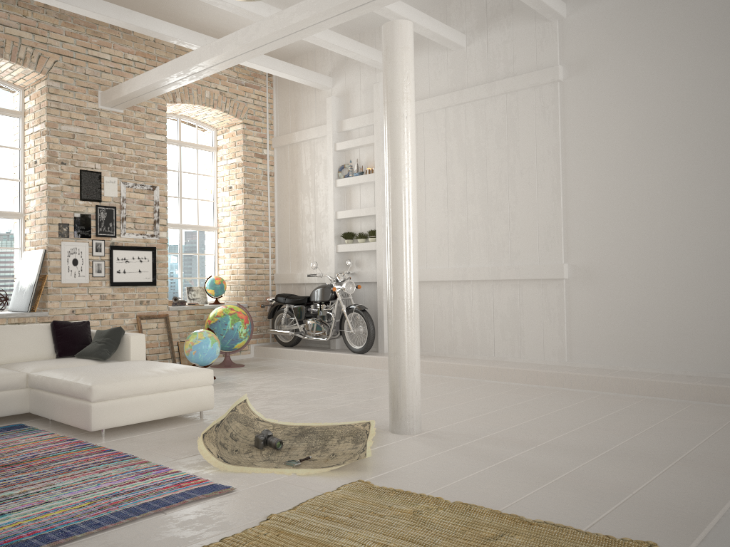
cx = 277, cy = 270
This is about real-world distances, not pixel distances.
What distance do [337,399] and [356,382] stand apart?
108cm

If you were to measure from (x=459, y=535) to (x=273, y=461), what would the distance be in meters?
1.50

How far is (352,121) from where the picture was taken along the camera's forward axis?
9242mm

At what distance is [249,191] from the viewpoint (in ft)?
33.0

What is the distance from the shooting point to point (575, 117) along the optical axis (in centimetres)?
709

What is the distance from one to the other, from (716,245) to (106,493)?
6.01m

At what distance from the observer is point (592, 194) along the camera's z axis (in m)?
6.96

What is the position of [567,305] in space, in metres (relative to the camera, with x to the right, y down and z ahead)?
(3.26, 0.40, 7.14)

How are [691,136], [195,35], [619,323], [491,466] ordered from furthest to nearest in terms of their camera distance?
[195,35], [619,323], [691,136], [491,466]

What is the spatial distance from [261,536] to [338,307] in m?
6.34

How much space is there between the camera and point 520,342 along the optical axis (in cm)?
750

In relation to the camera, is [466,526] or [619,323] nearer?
[466,526]

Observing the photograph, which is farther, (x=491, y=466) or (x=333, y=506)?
(x=491, y=466)

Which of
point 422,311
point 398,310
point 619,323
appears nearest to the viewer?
point 398,310

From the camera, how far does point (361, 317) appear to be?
8.74 m

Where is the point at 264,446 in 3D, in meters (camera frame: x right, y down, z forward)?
(-0.09, 1.22, 4.38)

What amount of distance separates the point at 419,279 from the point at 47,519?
6225mm

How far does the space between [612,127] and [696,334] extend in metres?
2.30

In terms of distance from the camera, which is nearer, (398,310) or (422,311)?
(398,310)

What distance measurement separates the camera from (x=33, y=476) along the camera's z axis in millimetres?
3768

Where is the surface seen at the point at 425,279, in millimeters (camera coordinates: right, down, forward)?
(1950, 122, 8344)

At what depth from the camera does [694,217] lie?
20.6ft

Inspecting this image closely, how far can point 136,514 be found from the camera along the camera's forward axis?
3113 millimetres
